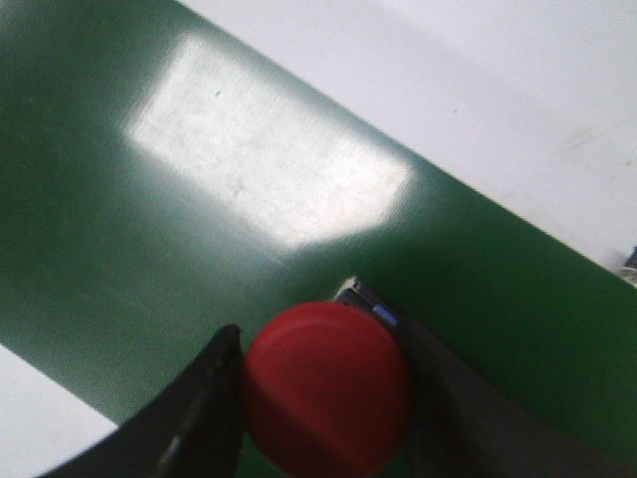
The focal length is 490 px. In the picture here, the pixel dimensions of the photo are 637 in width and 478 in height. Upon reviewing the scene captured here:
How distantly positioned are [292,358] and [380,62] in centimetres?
20.6

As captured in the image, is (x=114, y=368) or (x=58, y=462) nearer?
(x=114, y=368)

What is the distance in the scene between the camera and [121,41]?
0.20 metres

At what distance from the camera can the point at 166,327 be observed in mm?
191

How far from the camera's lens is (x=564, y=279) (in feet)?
0.60

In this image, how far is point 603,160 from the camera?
0.26 m

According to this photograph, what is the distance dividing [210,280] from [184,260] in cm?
1.3

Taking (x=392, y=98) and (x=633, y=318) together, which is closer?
(x=633, y=318)

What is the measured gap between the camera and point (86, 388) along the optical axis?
0.19 m

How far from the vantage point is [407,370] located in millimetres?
100

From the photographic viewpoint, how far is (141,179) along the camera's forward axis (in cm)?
19.5

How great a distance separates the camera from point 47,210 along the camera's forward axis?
0.20 metres

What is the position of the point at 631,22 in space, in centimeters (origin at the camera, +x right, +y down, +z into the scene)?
(16.6, -10.8, 25.9)

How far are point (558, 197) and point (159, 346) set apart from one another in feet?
0.68

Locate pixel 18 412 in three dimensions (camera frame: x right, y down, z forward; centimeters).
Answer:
(-15.8, 9.8, 26.3)

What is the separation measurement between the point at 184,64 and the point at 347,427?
15.7 centimetres

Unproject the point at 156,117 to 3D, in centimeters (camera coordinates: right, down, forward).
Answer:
(-6.3, -4.4, 19.6)

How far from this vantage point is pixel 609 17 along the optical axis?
26.0 cm

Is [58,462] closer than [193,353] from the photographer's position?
No

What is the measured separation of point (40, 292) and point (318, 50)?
0.18 meters

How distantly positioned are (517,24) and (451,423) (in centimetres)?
24.7
